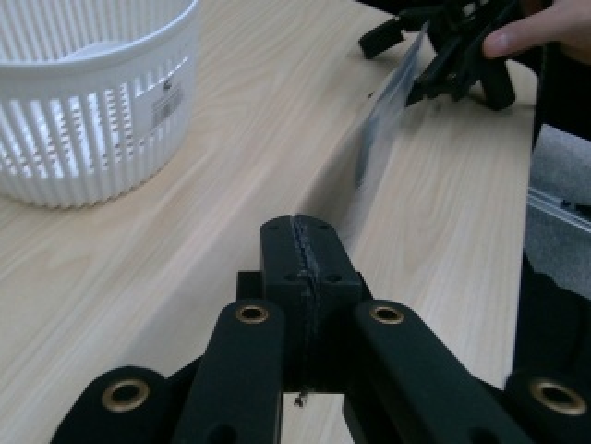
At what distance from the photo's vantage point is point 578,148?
5.156ft

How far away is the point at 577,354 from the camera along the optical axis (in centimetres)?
35.4

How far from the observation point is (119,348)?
18.8 centimetres

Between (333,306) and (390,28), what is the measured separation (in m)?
0.383

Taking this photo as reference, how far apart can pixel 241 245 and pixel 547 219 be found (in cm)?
134.3

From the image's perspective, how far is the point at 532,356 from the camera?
1.136 ft

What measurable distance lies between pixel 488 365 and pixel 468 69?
0.706 feet

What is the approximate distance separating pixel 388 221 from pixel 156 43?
0.184m

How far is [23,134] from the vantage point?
17.6cm

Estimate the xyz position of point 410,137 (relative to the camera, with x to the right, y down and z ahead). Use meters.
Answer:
(0.097, -0.071, 0.350)

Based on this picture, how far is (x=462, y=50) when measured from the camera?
0.318 metres

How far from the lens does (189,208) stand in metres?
0.251

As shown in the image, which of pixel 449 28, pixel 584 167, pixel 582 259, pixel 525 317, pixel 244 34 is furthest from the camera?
pixel 584 167

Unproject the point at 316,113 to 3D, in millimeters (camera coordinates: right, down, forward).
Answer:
(17, -92, 344)

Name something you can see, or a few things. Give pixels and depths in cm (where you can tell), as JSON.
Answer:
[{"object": "tube", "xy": [385, 111]}, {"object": "basket", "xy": [54, 102], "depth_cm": 16.8}]

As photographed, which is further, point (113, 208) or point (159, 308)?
point (113, 208)

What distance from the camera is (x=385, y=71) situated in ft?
1.354
